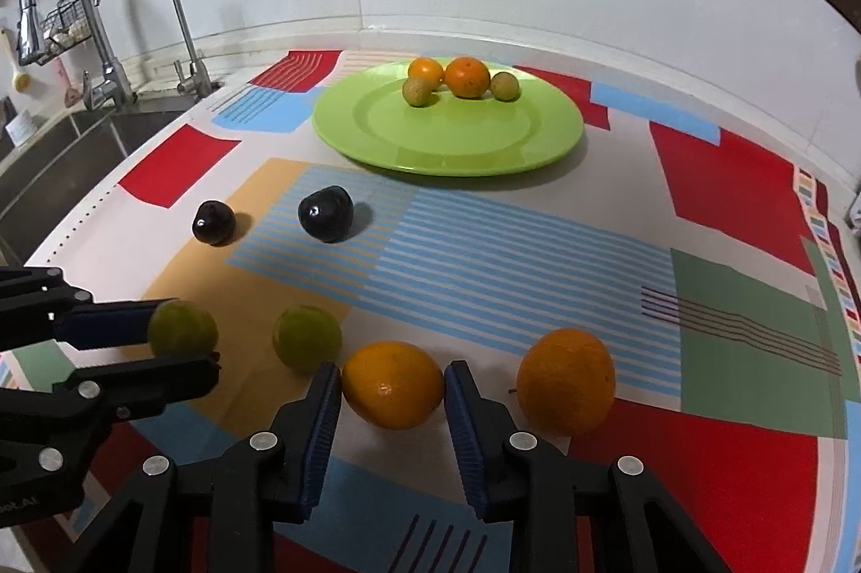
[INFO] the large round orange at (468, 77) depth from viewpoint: 282 millimetres
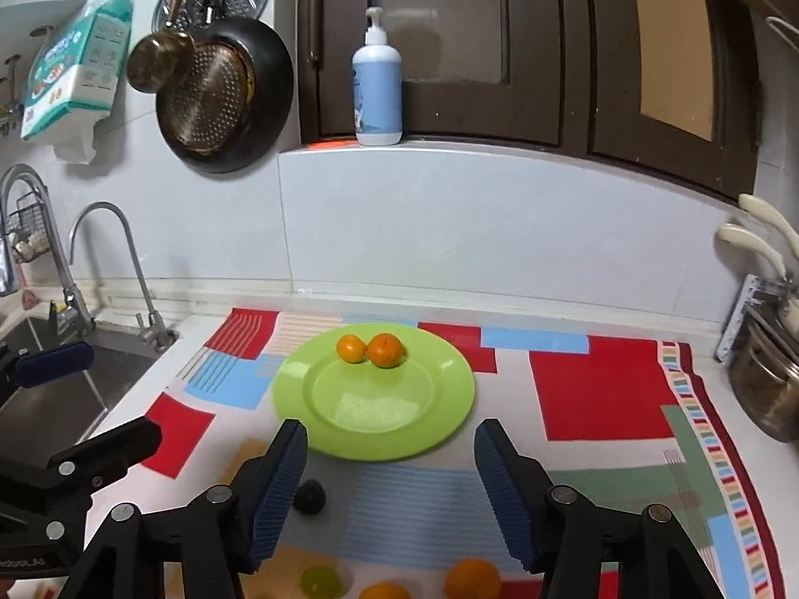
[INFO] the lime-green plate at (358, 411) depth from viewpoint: 358 millimetres
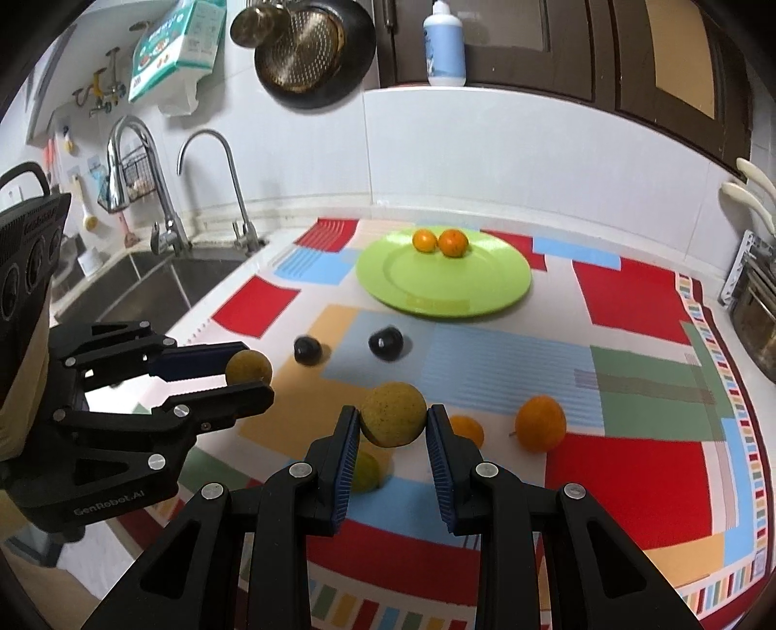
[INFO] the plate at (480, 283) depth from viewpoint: 346 millimetres
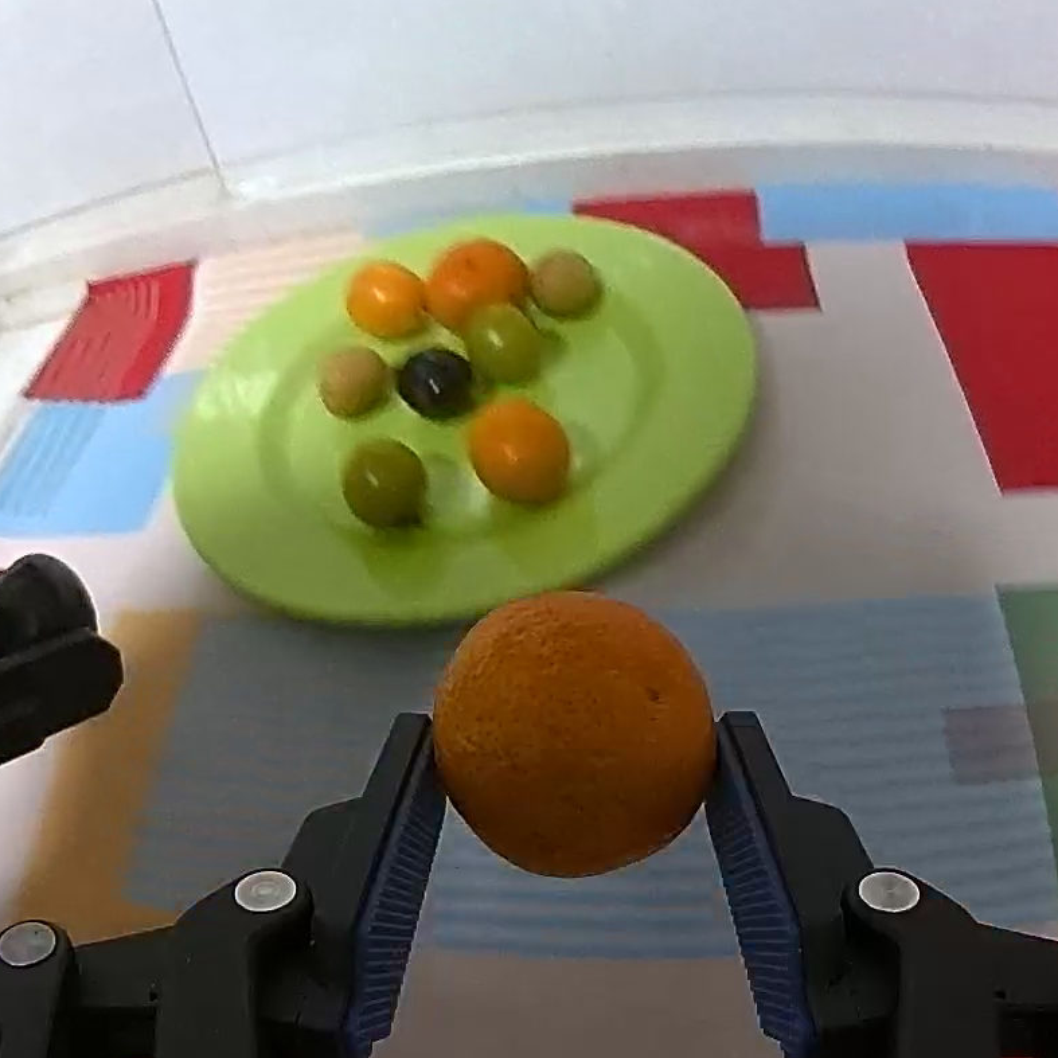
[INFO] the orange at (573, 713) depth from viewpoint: 100 millimetres
